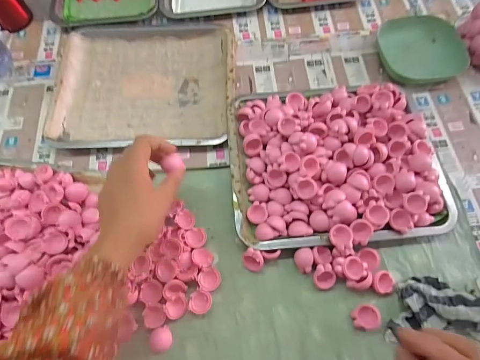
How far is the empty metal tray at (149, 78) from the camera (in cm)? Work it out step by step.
Endpoints: (52, 95), (231, 91)
Physical span ≈ 32.4 cm
Span in the image = sqrt((231 - 52)^2 + (95 - 91)^2) = 179 px
Focal length ≈ 310 px
Depth = focal length * physical span / span in the image = 310 * 32.4 / 179 = 56.1 cm
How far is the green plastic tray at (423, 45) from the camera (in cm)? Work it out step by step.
Endpoints: (377, 50), (468, 51)
Physical span ≈ 16.6 cm
Span in the image = sqrt((468 - 377)^2 + (51 - 50)^2) = 91 px
Depth = focal length * physical span / span in the image = 310 * 16.6 / 91 = 56.5 cm
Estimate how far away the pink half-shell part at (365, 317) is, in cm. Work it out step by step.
Endpoints: (350, 317), (381, 317)
Physical span ≈ 3.9 cm
Span in the image = 381 - 350 = 31 px
Depth = focal length * physical span / span in the image = 310 * 3.9 / 31 = 39.0 cm
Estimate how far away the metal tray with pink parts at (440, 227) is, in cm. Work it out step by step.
Endpoints: (230, 176), (447, 176)
Physical span ≈ 32.7 cm
Span in the image = 447 - 230 = 217 px
Depth = focal length * physical span / span in the image = 310 * 32.7 / 217 = 46.7 cm
